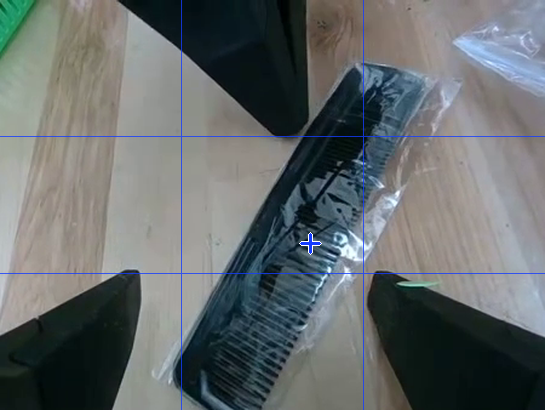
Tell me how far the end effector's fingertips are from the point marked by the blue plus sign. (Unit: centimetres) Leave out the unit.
2.5

